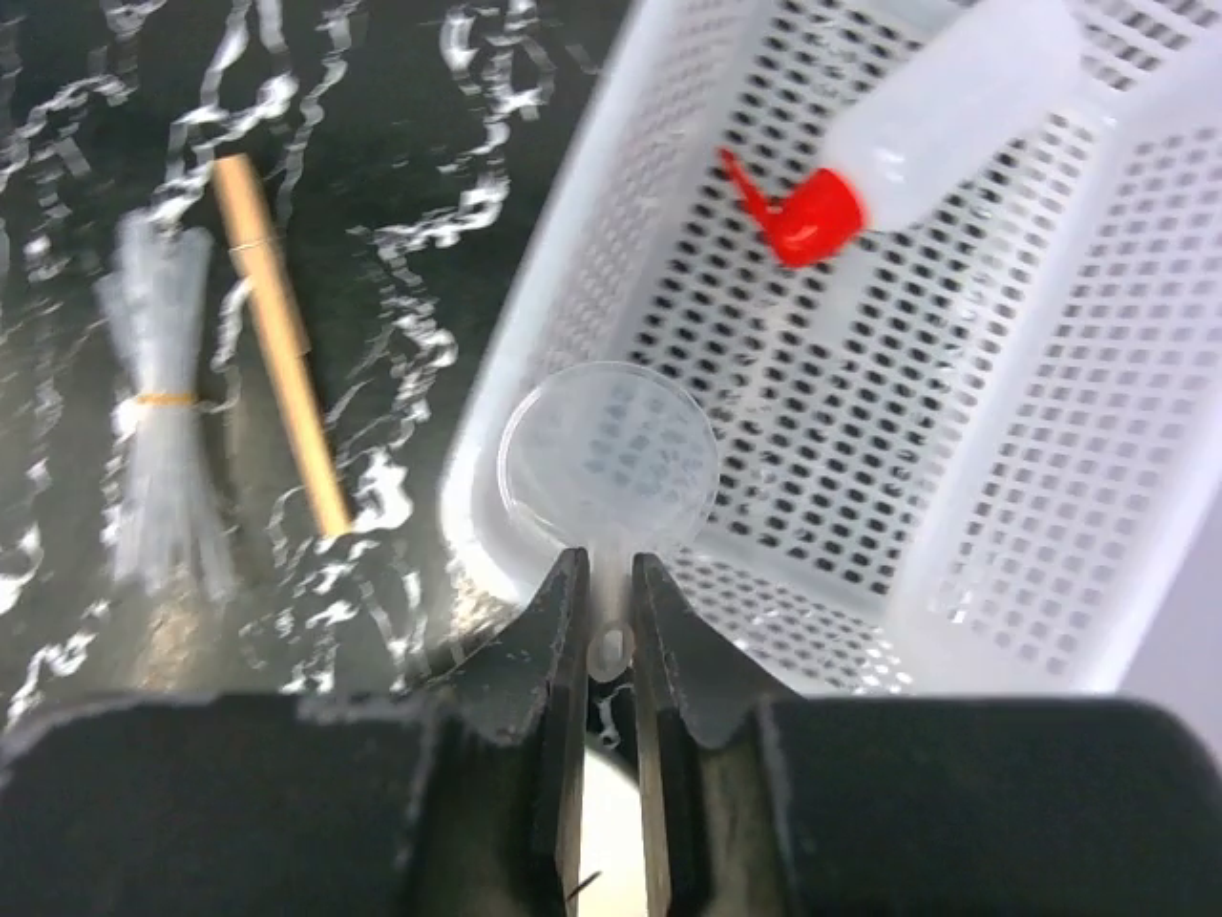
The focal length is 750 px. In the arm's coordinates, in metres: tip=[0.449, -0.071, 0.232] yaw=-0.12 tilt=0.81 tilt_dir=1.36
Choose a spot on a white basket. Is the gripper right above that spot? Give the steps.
White basket: at (965, 411)
Spot straight below the gripper: (577, 479)
Gap right in the image ≈ 0.196 m
Gap up in the image ≈ 0.032 m
Image right, in the arm's axes = (cos(yaw), sin(yaw)) = (cos(-0.12), sin(-0.12)) = (0.993, -0.120)
Image up, in the arm's axes = (-sin(yaw), cos(yaw)) = (0.120, 0.993)
Move = gap right · image right + gap up · image up = 0.196 · (0.993, -0.120) + 0.032 · (0.120, 0.993) = (0.198, 0.008) m
Goal = tip + move = (0.449, -0.071) + (0.198, 0.008) = (0.647, -0.063) m
Length of the move = √(0.198² + 0.008²) = 0.198 m
Lined up (within 0.02 m)? 0.198 ≥ 0.02, so no
